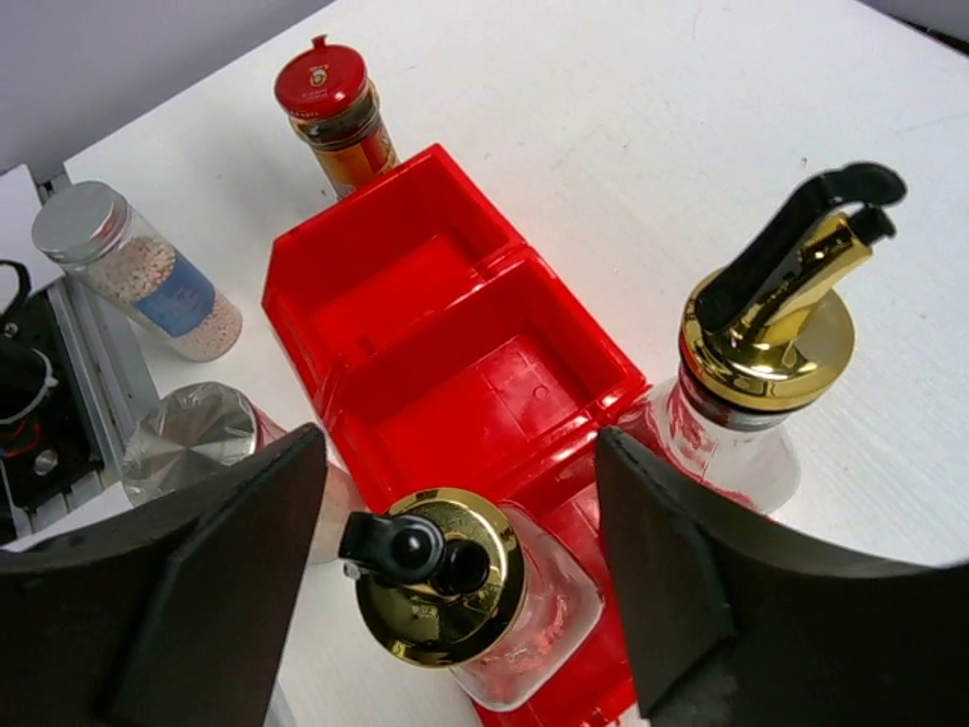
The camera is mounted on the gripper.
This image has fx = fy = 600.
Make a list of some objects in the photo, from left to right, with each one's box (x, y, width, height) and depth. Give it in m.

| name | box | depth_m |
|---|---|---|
| clear jar with silver lid | [32, 182, 210, 180] | 0.360 |
| clear jar with silver lid | [121, 382, 244, 183] | 0.280 |
| red plastic tray | [263, 145, 382, 582] | 0.388 |
| glass jar with red lid | [276, 36, 122, 162] | 0.395 |
| glass bottle with gold lid | [622, 164, 283, 348] | 0.122 |

